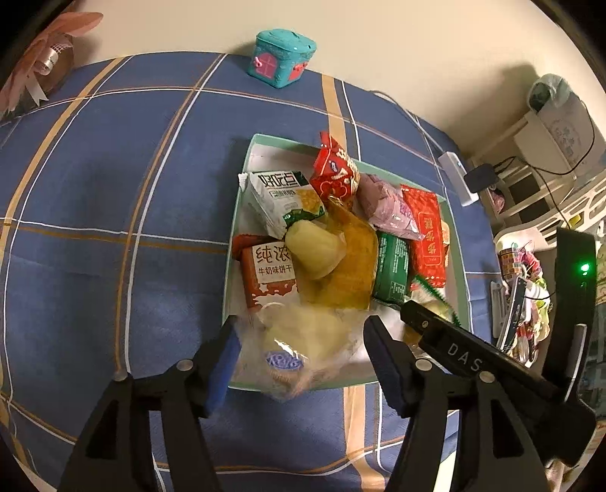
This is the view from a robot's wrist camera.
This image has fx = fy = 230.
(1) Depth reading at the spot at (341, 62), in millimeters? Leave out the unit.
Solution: 326
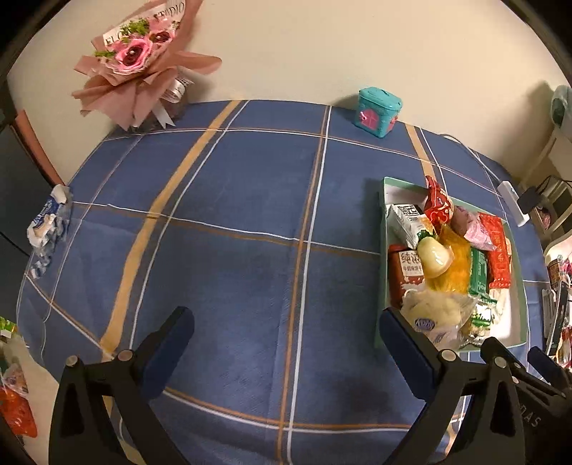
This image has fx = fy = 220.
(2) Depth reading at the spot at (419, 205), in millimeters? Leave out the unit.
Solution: 291
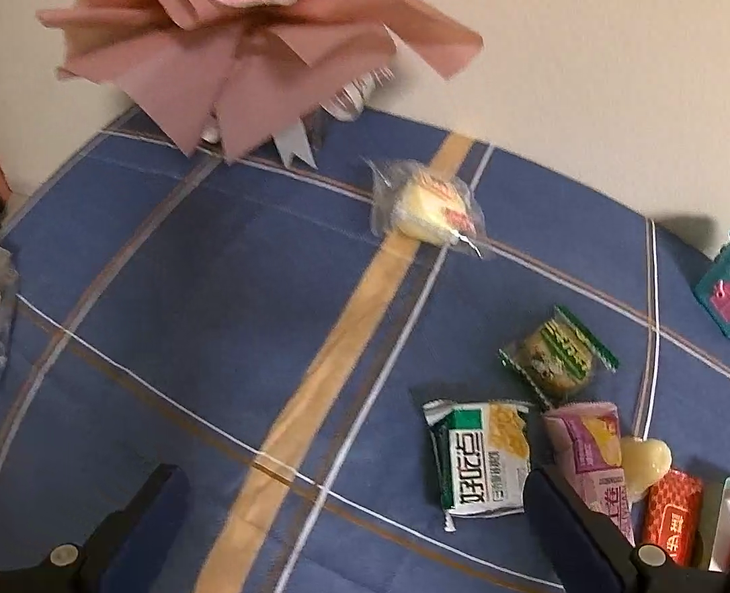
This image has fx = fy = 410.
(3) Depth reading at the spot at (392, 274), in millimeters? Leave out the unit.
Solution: 305
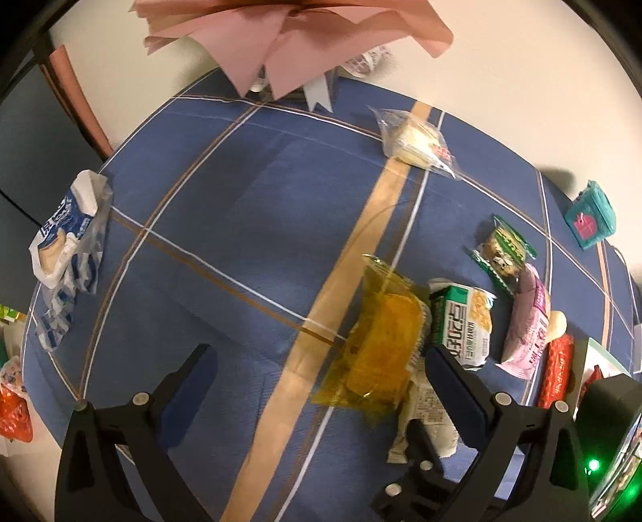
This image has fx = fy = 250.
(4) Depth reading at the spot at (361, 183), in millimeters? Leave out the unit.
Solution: 229
